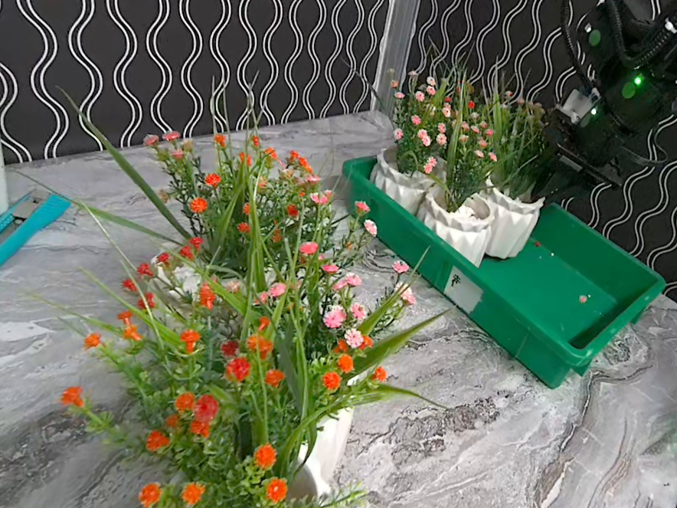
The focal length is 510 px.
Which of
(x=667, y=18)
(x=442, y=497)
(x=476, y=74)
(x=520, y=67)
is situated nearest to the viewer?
(x=442, y=497)

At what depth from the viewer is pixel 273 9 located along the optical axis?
818 mm

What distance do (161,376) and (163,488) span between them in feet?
0.192

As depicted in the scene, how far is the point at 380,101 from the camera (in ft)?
3.473

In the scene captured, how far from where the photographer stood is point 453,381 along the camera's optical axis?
0.483 m

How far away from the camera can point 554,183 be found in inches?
23.16

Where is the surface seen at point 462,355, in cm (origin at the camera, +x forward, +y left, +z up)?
(51.2, -12.9, -9.8)

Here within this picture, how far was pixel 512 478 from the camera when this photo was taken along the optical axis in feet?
1.326

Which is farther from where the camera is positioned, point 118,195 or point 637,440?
point 118,195

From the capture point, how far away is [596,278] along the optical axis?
0.659 meters

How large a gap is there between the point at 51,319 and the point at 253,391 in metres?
0.307

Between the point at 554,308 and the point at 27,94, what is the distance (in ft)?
2.071

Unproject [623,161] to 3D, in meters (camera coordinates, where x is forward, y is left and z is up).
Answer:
(0.526, -0.320, 0.100)

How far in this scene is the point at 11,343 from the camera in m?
0.454

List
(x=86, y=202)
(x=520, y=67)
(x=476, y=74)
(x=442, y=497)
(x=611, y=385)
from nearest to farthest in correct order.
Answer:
(x=442, y=497) → (x=611, y=385) → (x=86, y=202) → (x=520, y=67) → (x=476, y=74)

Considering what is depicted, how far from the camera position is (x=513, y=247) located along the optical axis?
0.638 metres

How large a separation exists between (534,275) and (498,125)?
0.189 metres

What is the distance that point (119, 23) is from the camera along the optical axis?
0.691m

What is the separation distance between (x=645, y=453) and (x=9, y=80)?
747 mm

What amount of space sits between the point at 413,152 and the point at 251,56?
1.102 ft

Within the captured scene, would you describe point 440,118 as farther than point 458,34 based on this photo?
No

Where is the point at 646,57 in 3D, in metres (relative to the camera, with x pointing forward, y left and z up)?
(0.462, -0.305, 0.185)

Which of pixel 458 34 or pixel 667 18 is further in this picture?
pixel 458 34
